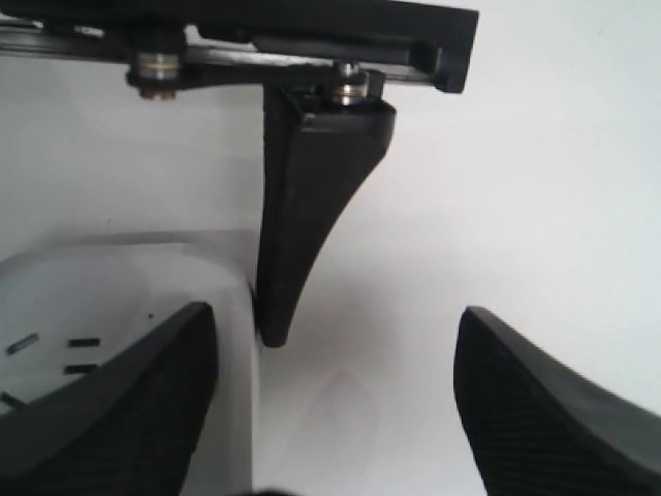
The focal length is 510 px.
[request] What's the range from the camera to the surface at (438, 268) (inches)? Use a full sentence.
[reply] Looking through the camera, the surface at (438, 268) is about 6.8in away.
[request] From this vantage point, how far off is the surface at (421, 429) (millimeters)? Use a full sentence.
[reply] The camera sees the surface at (421, 429) at a depth of 153mm.
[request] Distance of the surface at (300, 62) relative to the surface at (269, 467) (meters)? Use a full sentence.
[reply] As the crow flies, the surface at (269, 467) to the surface at (300, 62) is 0.110m.
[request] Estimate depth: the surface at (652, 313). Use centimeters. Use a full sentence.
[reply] The surface at (652, 313) lies at roughly 17.5cm from the camera.
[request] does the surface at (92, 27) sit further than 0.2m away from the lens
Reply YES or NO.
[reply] NO
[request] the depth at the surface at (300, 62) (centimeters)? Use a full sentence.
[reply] The surface at (300, 62) sits 11.3cm from the camera.
